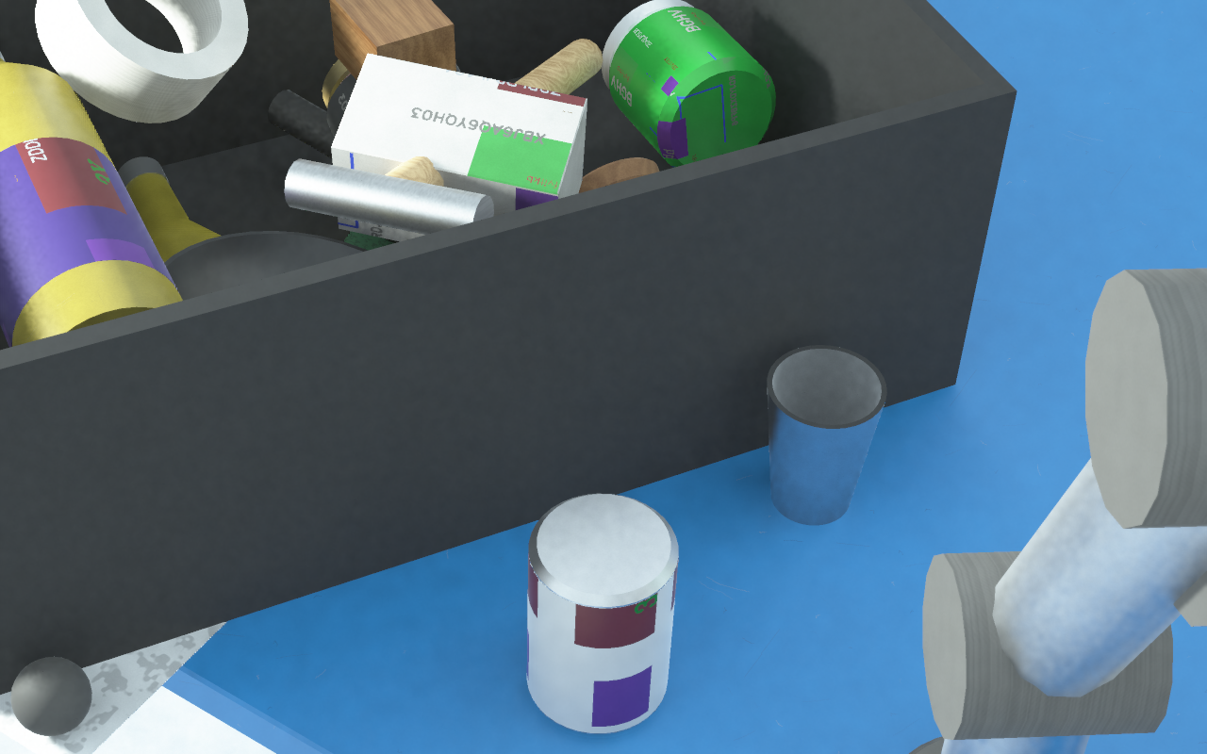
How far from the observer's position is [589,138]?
1.432m

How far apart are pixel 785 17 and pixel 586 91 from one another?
0.659ft

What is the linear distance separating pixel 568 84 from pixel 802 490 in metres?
0.299

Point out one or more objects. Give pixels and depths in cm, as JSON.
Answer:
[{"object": "hammer", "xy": [417, 177], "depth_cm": 111.1}, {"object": "box", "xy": [462, 135], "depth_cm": 114.0}]

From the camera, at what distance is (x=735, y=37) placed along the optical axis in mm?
1392

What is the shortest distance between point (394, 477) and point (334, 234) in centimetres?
29.2

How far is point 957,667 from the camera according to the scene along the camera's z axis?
34.90 inches

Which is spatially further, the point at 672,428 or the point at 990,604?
the point at 672,428

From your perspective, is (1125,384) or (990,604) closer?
(1125,384)

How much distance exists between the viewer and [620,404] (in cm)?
114.8

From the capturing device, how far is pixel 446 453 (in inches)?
43.75

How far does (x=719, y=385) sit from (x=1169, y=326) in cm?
56.0

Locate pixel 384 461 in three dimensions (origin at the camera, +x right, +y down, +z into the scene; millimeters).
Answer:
(-115, 44, 1094)

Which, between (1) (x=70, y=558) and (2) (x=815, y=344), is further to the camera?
(2) (x=815, y=344)

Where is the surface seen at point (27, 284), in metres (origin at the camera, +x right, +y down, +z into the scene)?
(-0.284, -0.046, 1.032)

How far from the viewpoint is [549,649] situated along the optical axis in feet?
3.414

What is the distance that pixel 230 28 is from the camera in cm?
121.1

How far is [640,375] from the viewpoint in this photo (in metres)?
1.139
